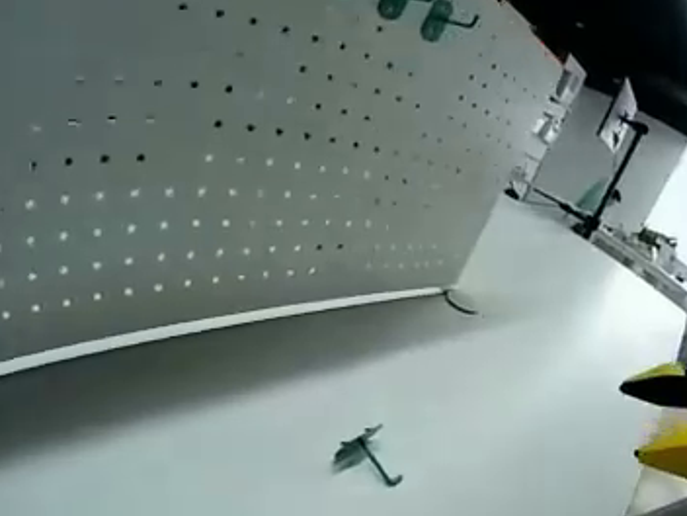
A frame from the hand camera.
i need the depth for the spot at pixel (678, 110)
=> around 3872 mm
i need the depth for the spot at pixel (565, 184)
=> around 4627 mm
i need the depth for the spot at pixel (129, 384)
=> around 274 mm
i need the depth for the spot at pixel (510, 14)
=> around 359 mm
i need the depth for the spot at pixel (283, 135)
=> around 312 mm
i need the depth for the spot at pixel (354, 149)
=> around 358 mm
